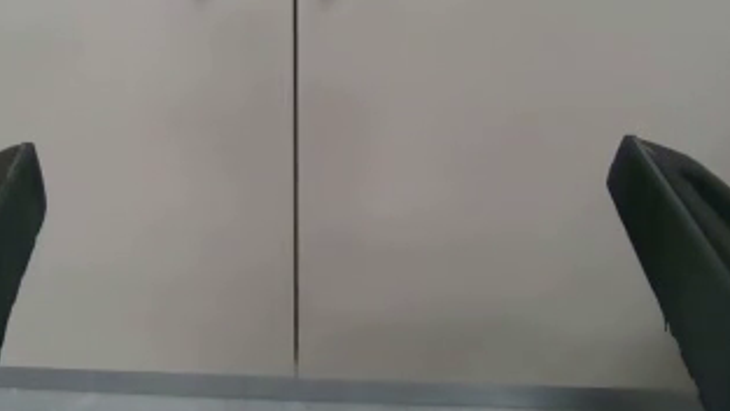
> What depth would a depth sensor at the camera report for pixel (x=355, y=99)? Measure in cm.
57.7
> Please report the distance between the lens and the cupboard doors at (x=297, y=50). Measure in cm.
54.7
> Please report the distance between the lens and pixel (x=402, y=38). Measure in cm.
54.6
